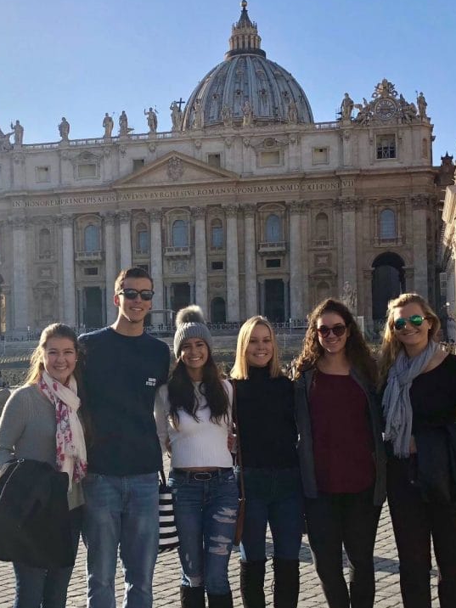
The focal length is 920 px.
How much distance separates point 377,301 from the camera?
241 ft

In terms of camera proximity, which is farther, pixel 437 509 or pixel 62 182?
pixel 62 182

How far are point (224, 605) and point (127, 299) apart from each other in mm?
2016

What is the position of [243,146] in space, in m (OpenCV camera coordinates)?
(1.06, -10.96, 64.51)

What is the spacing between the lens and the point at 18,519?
5079mm

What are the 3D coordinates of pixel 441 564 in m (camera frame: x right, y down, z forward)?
(1.35, 1.65, 5.81)

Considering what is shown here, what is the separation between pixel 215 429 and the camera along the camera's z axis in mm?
5804

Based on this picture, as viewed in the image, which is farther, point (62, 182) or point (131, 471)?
point (62, 182)

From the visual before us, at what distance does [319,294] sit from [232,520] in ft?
192

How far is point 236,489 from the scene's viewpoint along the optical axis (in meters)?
5.81

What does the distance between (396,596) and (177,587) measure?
1896 millimetres

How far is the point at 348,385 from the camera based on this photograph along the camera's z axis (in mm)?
6017

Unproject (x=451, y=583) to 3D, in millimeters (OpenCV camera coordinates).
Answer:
(1399, 1753, 5752)

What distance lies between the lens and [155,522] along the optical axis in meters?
5.67

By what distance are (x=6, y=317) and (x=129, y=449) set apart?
64.5 metres

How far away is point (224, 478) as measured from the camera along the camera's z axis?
577 centimetres

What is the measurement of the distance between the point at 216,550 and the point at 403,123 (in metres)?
60.3

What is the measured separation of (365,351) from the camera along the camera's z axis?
6.16 metres

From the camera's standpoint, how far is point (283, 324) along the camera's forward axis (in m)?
60.5

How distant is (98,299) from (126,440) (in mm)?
62839

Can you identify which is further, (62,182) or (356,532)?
(62,182)
